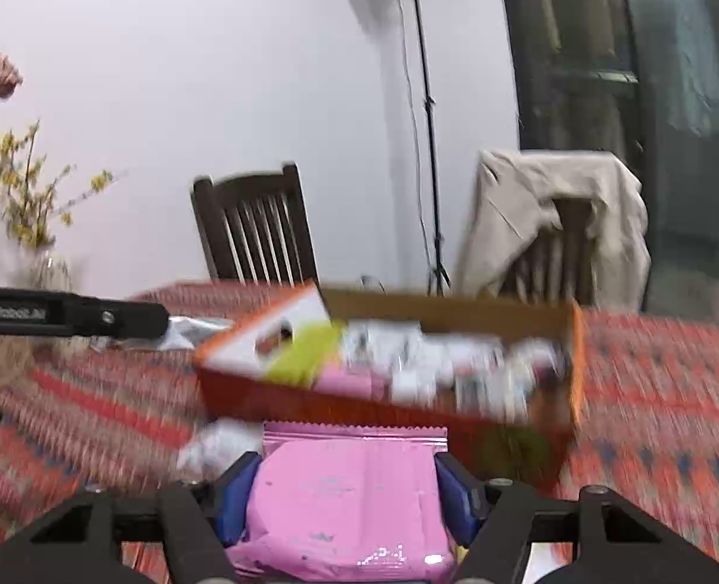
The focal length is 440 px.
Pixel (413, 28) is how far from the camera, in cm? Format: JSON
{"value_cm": 160.3}
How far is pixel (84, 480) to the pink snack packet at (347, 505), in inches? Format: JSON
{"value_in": 13.4}
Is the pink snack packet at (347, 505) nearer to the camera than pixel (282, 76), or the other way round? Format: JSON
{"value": "pink snack packet at (347, 505)"}
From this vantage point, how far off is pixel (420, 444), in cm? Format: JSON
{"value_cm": 12.4}
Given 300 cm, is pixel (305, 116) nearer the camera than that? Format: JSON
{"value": true}
